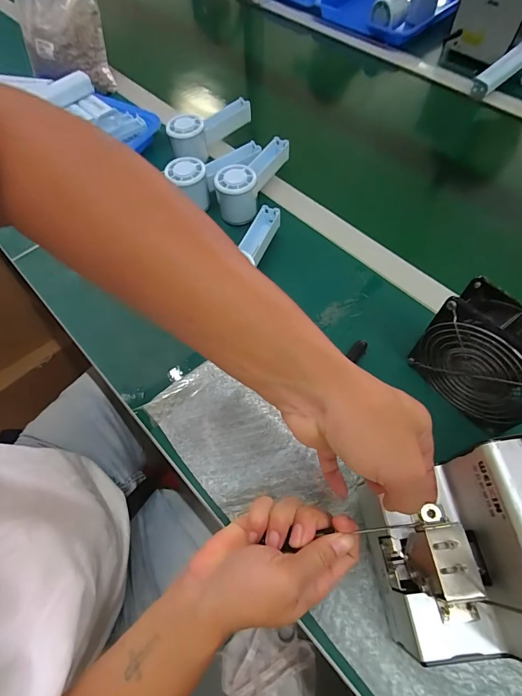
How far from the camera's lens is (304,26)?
0.88 m

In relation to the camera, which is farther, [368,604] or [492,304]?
[492,304]

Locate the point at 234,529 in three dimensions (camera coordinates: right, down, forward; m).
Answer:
(-0.022, 0.146, 0.277)

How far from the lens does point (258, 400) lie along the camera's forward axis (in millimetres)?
393

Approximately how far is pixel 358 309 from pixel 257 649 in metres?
0.86

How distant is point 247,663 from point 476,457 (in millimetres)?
889

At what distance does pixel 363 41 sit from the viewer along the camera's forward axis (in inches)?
32.10

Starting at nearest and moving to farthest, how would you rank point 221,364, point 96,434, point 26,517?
point 221,364
point 26,517
point 96,434

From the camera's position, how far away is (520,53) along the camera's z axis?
672mm

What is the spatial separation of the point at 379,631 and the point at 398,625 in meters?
0.02

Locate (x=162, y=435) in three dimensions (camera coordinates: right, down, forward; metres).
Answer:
(-0.107, 0.097, 0.380)

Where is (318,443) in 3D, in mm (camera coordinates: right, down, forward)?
(35, 61, 222)

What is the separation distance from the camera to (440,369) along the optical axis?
14.68 inches

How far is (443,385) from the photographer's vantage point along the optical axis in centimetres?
37.9

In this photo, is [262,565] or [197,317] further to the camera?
[262,565]

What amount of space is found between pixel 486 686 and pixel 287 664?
0.74m

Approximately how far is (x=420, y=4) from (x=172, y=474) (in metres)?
1.07

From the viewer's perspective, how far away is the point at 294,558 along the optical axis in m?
0.24

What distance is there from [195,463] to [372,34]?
3.047ft

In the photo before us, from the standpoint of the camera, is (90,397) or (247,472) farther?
(90,397)

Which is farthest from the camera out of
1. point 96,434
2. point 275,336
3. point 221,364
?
point 96,434

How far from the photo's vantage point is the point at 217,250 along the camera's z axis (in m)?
0.20

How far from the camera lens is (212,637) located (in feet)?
0.76
